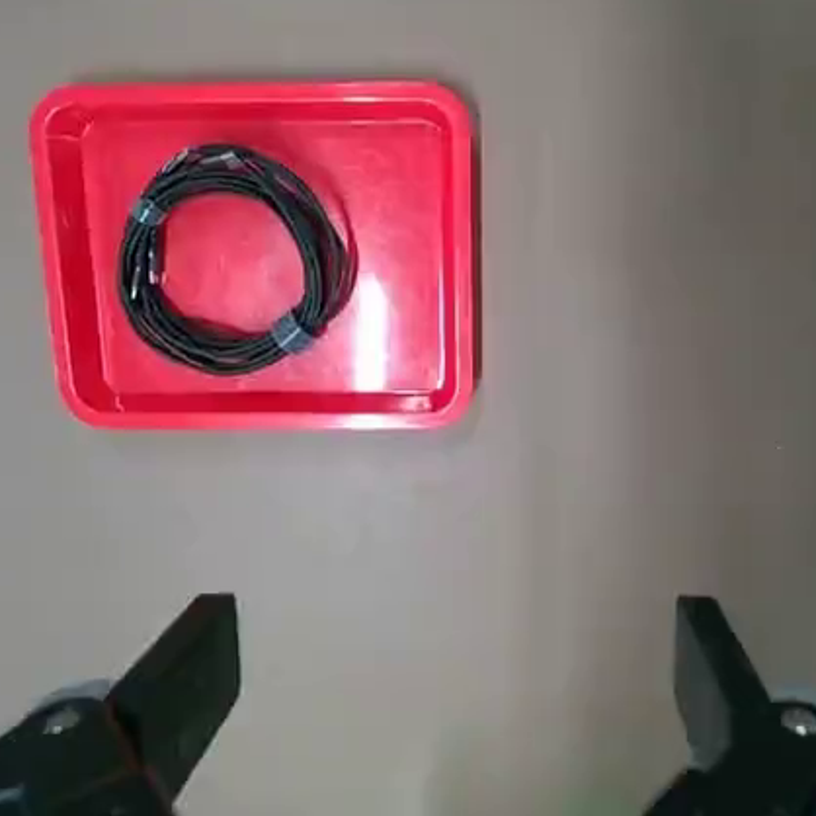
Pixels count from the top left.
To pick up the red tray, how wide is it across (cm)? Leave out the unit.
33.4
